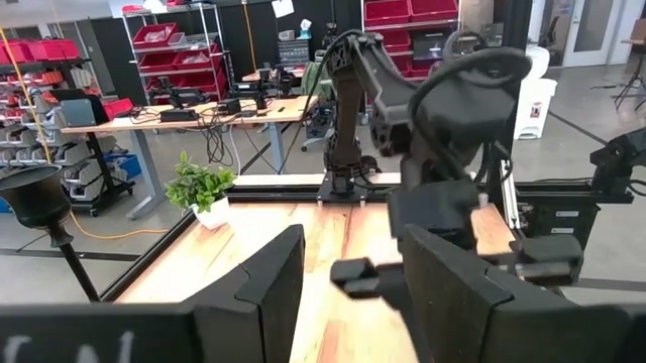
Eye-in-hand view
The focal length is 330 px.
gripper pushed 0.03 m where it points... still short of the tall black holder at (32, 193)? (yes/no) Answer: Yes
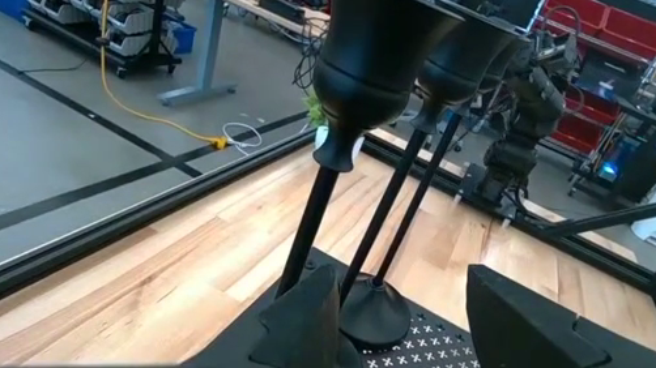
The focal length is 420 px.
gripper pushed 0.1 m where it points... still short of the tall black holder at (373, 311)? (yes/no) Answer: Yes
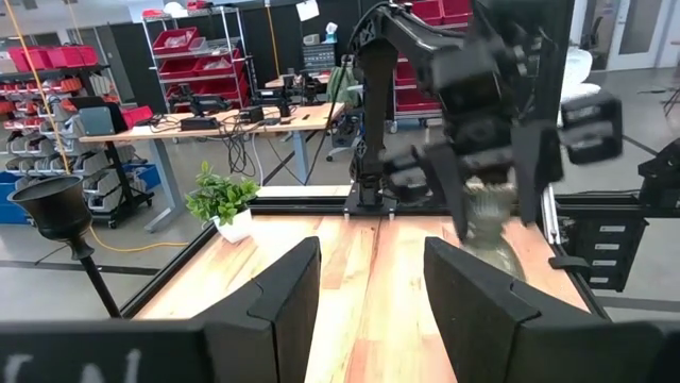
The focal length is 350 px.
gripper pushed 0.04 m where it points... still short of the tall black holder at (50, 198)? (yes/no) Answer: Yes
